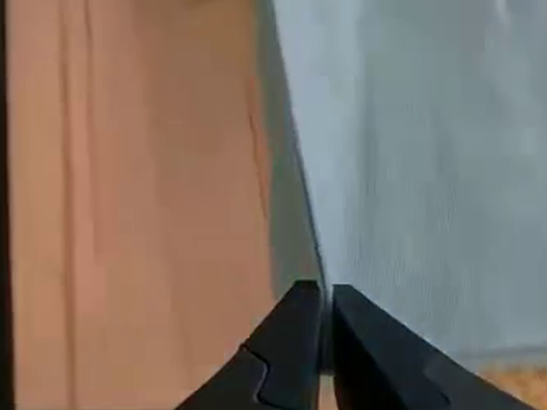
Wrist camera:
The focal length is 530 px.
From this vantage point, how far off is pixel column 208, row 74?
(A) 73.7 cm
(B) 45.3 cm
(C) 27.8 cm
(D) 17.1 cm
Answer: D
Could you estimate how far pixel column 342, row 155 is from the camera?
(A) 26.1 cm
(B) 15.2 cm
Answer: B
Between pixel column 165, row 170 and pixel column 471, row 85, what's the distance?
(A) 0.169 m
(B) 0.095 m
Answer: B
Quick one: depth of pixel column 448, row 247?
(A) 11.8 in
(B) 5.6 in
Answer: B
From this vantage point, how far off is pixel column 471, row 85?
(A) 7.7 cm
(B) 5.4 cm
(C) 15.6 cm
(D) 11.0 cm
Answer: C
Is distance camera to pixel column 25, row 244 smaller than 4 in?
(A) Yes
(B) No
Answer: B
